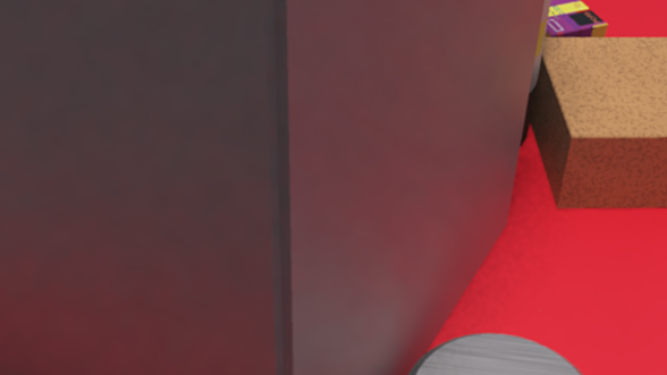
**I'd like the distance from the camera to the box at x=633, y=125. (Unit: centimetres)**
52.4 cm

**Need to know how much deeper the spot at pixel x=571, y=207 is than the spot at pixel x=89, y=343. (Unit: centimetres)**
18.5 cm

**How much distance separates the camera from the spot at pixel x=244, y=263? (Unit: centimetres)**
28.7 cm

